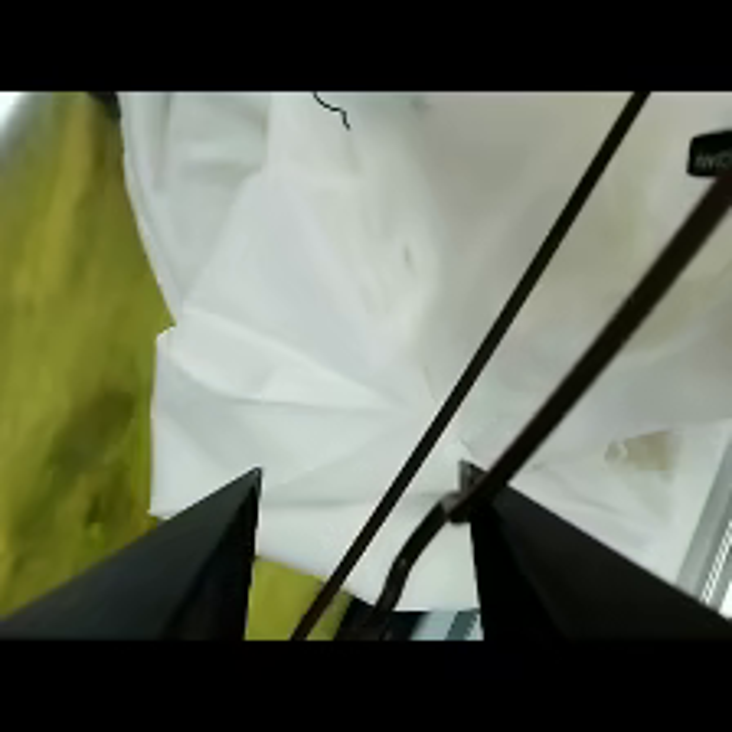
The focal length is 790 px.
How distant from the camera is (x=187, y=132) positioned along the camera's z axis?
0.993 feet

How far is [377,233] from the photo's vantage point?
300 mm

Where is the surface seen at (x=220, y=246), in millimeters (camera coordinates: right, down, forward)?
(-45, -49, 294)

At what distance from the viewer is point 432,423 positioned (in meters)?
0.31

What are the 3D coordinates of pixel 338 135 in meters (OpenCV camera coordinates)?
(-0.001, -0.092, 0.296)

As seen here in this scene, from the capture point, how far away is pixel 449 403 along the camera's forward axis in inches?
12.36

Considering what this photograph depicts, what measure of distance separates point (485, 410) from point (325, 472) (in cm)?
7.1

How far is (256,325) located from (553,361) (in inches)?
4.78

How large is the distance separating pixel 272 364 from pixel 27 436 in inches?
4.14

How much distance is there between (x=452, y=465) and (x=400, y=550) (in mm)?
39

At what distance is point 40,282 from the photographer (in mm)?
317

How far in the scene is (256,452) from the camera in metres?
0.28

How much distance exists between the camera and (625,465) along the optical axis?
331 mm

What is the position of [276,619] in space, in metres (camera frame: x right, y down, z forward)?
(-0.027, 0.099, 0.323)

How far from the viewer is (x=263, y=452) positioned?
28.6 centimetres

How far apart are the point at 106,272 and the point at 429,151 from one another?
14.0cm

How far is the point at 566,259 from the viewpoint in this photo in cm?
32.1

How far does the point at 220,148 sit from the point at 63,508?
6.08 inches
